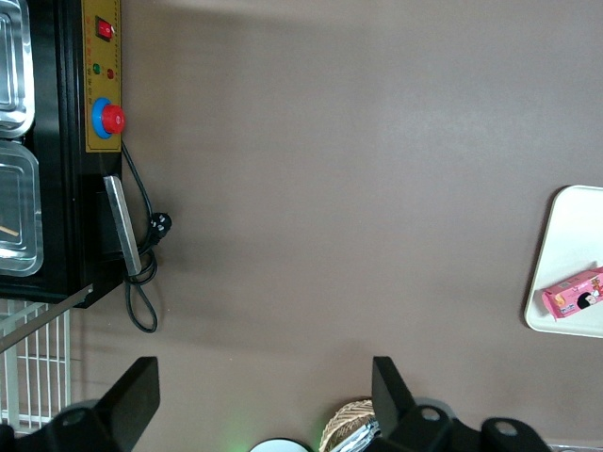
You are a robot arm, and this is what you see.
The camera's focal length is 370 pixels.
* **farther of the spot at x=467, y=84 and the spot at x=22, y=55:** spot at x=467, y=84
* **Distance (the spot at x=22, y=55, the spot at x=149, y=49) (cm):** 18.1
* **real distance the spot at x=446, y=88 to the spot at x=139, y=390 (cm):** 59.3
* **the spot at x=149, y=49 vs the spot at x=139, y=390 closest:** spot at x=139, y=390
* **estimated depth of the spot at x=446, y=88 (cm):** 56.6
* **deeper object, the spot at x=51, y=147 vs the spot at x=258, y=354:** spot at x=258, y=354
